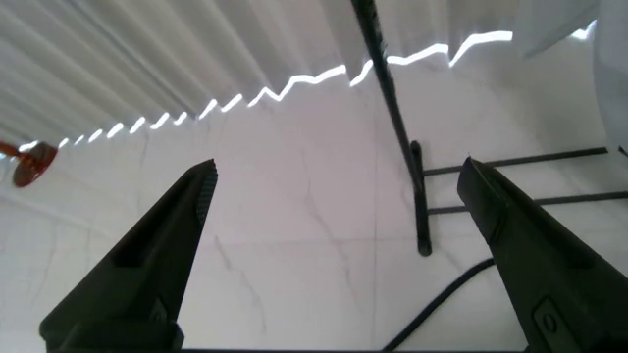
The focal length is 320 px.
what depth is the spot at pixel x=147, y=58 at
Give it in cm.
Roughly 144.0 centimeters.
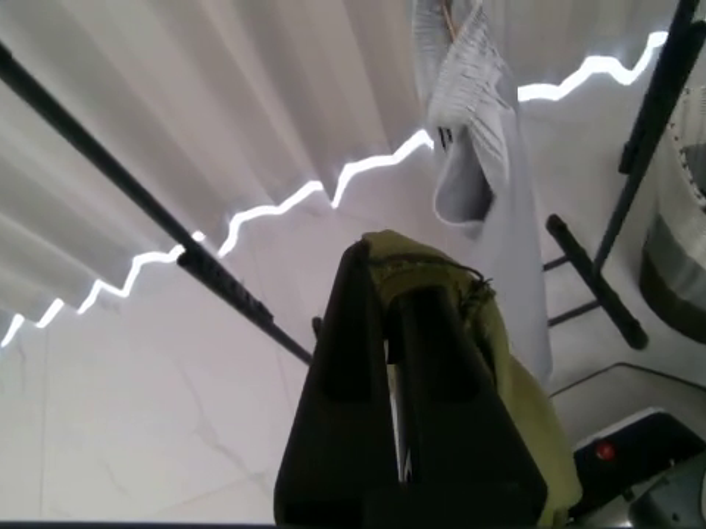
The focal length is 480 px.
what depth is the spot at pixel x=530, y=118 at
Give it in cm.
Roughly 150.8 centimeters.
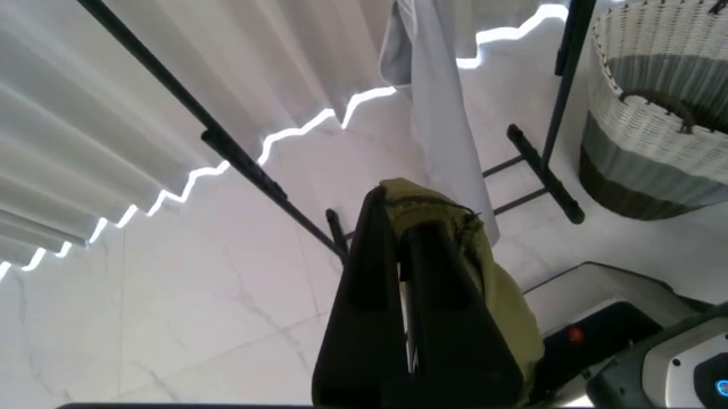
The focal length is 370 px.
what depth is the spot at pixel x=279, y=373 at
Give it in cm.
Roughly 117.5 centimeters.
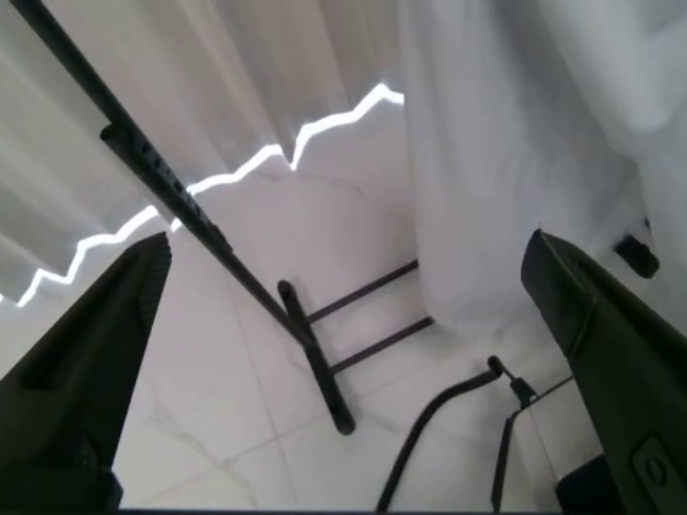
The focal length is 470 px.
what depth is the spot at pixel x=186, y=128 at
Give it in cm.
Roughly 126.1 centimeters.
